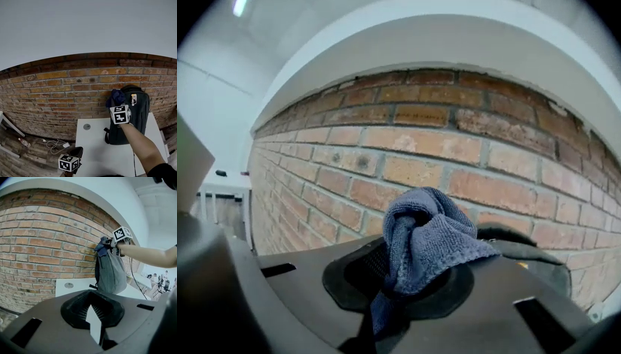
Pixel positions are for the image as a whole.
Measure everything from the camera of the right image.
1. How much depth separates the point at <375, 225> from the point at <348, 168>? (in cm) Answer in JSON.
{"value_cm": 3.9}
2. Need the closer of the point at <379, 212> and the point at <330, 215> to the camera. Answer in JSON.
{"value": "point at <379, 212>"}
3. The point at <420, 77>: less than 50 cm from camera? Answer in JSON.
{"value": true}
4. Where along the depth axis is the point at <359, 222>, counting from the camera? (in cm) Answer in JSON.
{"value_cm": 21.6}
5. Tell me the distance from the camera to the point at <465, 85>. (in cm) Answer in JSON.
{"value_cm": 18.4}
